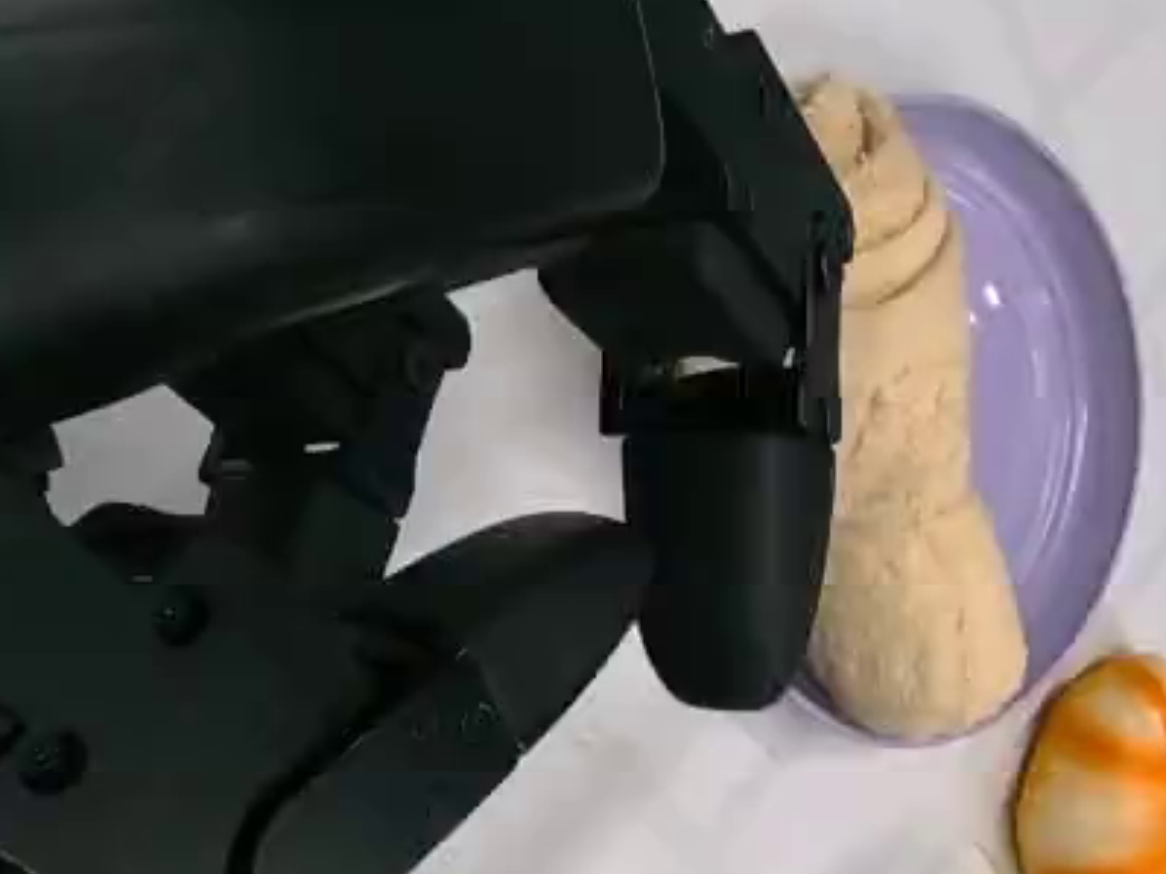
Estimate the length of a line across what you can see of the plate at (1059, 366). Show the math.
True size ≈ 16.9 cm
Opposite edges: (996, 112), (1094, 605)
Size in pixels = √((1094 − 996)² + (605 − 112)²) = 503 px
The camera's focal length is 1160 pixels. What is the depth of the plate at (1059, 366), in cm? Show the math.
Depth = focal length × true size / size in pixels = 1160 × 16.9 / 503 = 39.0 cm
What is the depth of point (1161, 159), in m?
0.441
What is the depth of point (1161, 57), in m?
0.436
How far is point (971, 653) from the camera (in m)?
0.310
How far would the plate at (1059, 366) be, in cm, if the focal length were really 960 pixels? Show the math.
Depth = focal length × true size / size in pixels = 960 × 16.9 / 503 = 32.3 cm
